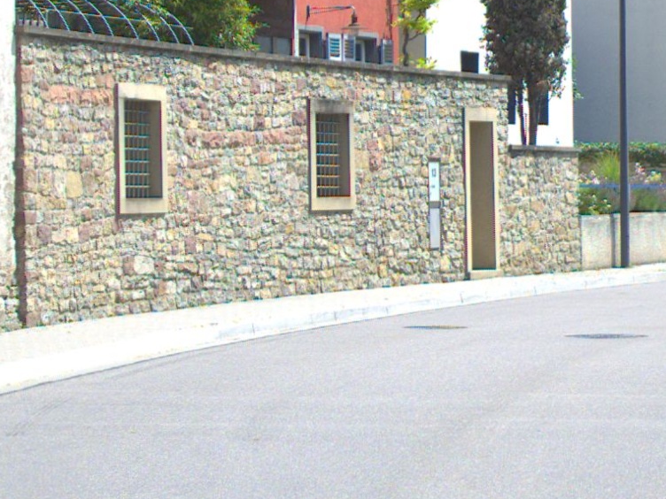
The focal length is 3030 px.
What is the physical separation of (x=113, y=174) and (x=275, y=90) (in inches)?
194

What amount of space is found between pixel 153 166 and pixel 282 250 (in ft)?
11.7

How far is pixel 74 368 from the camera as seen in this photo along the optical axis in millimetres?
24927

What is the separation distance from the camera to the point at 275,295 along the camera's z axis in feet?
118

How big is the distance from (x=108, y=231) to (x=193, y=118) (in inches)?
109

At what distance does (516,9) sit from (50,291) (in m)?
17.9

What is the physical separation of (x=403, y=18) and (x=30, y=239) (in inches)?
708

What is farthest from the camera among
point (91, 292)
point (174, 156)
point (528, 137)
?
point (528, 137)

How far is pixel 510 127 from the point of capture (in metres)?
43.5

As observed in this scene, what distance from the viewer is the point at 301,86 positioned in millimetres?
36665

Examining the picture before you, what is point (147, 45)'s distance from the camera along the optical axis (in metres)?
32.4

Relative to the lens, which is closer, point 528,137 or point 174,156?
point 174,156

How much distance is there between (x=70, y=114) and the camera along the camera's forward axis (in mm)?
30489

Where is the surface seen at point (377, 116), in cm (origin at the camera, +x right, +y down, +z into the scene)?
(58, -170, 3887)

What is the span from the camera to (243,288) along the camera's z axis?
34941 millimetres

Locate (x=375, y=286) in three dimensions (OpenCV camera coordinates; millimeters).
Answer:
(536, 464, 38769)

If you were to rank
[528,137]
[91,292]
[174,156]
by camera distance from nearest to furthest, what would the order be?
[91,292], [174,156], [528,137]

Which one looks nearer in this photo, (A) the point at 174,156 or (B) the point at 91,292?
(B) the point at 91,292

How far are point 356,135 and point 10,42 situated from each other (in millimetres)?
10262

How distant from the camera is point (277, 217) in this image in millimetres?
35952

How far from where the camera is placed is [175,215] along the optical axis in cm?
3308

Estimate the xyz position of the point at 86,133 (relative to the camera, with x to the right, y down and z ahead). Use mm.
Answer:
(-2500, -1179, 30870)
